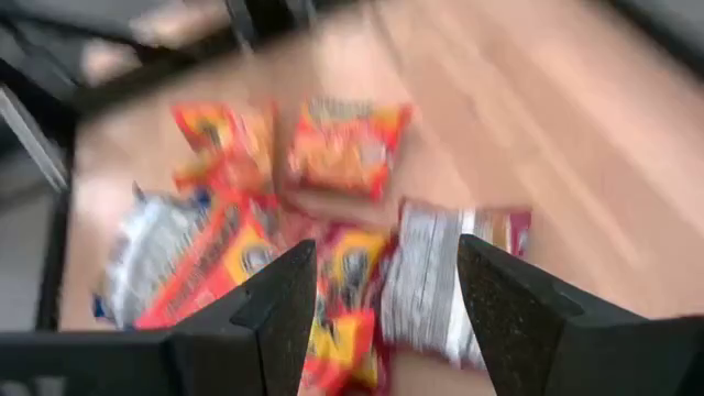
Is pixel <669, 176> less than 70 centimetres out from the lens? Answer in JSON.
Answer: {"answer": true}
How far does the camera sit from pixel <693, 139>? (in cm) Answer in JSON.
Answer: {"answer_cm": 32.5}
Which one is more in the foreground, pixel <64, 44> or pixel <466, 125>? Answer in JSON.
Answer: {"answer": "pixel <466, 125>"}
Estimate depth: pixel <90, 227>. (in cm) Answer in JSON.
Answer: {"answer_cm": 45.7}
